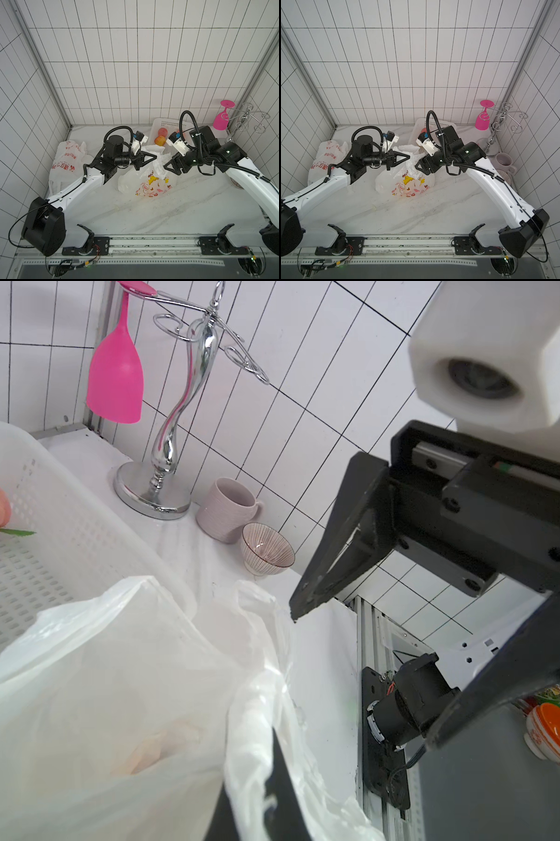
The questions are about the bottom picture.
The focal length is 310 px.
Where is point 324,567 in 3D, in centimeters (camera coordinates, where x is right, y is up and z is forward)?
(2.1, -0.3, 15.8)

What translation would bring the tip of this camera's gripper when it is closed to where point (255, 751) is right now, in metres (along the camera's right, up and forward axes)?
(0.004, 0.006, -0.015)

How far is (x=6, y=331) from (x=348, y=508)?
57.9 cm

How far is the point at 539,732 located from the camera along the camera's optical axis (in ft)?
2.160

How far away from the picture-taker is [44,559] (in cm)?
37.6

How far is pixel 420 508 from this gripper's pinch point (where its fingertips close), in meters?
0.134

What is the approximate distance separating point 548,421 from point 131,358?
518 mm

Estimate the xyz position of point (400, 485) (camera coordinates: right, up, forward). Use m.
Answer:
(0.059, 0.036, 0.166)

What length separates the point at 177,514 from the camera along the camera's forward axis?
585 millimetres

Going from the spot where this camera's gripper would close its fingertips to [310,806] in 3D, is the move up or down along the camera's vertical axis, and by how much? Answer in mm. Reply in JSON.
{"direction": "down", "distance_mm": 19}

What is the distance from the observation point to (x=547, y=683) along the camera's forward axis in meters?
0.122

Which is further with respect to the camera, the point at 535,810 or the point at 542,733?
the point at 542,733

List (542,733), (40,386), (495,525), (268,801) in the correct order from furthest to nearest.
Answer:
(542,733), (40,386), (495,525), (268,801)

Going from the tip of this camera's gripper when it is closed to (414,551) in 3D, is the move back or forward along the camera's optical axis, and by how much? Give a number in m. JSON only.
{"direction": "forward", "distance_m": 0.094}

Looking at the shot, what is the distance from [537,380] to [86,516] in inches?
16.16

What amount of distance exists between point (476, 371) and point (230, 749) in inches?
4.55

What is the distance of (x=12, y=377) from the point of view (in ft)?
1.497

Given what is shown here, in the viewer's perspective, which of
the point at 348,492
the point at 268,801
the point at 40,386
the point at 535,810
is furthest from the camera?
the point at 535,810

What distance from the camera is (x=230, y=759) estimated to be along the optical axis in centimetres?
7.5

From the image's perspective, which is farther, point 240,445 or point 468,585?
point 240,445

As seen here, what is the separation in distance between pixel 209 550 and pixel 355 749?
37.7cm

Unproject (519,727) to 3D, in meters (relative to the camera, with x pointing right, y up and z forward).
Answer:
(0.495, -0.328, 0.716)

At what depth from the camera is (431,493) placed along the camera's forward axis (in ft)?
0.523

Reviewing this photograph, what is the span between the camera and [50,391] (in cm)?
53.4

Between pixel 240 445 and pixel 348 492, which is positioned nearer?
pixel 348 492

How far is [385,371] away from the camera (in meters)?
0.544

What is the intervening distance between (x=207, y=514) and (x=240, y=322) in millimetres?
322
